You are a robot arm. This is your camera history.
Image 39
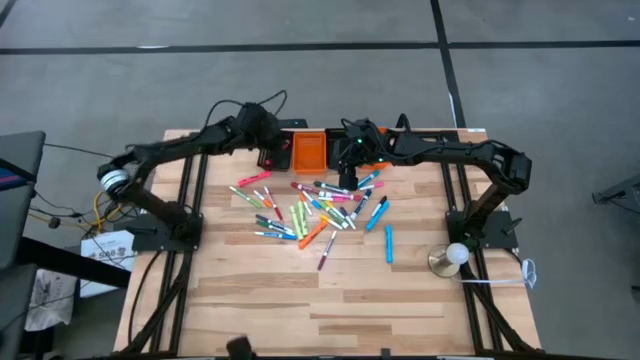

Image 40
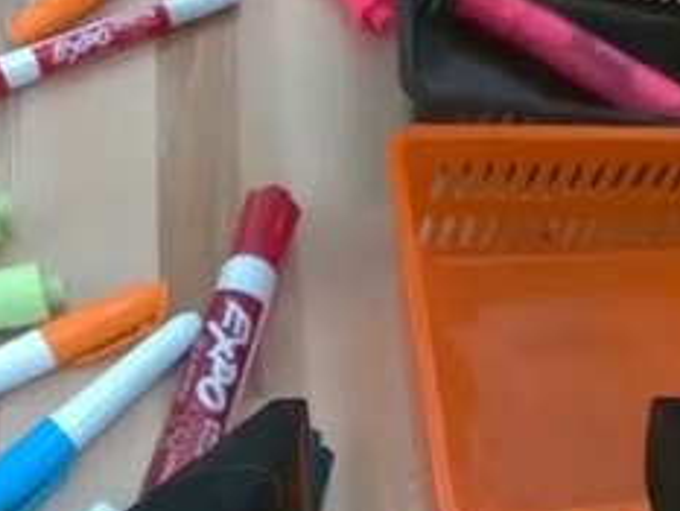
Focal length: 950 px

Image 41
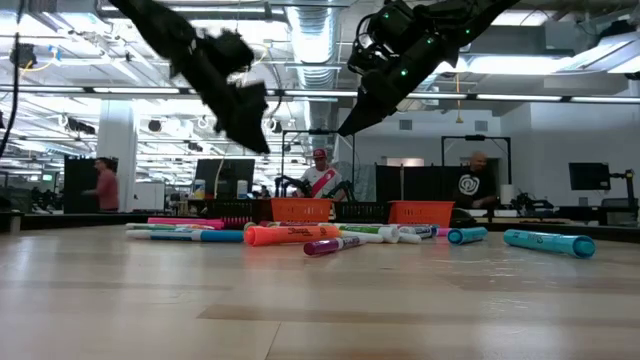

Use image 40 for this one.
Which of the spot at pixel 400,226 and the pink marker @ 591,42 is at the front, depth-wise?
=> the spot at pixel 400,226
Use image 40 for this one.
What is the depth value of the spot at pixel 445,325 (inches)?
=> around 11.7 inches
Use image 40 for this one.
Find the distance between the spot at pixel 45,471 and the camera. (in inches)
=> around 9.9 inches
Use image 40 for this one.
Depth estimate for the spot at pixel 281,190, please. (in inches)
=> around 11.7 inches
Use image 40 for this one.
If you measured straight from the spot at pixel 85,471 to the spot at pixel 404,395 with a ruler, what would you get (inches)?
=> around 3.7 inches
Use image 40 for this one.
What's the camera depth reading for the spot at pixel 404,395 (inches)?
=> around 11.3 inches
